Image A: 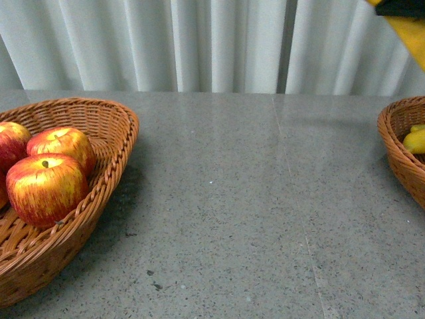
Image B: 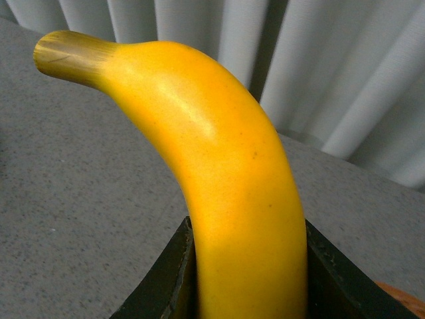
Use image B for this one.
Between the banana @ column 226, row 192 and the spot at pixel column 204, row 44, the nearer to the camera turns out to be the banana @ column 226, row 192.
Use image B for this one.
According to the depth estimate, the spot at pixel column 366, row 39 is 295 mm from the camera.
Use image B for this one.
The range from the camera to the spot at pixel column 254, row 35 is 316 mm.
